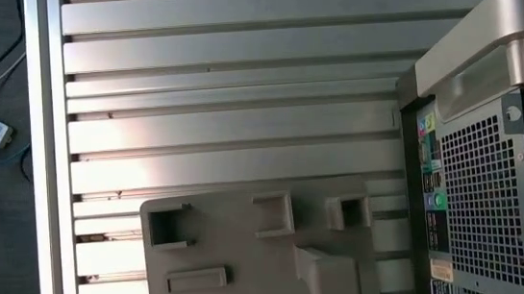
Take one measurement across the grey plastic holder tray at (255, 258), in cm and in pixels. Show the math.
Physical span ≈ 21.4 cm
Edge pixels: (150, 293), (373, 258)
Span in pixels = √((373 - 150)² + (293 - 258)²) = 226 px
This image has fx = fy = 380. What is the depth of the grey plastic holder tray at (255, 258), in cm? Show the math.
Depth = focal length · physical span / span in pixels = 380 · 21.4 / 226 = 36.0 cm
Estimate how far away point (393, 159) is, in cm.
37.6
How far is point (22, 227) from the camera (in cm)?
118.1
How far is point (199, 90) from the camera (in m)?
0.374
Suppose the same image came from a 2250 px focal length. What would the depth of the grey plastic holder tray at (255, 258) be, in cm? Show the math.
Depth = focal length · physical span / span in pixels = 2250 · 21.4 / 226 = 213.1 cm
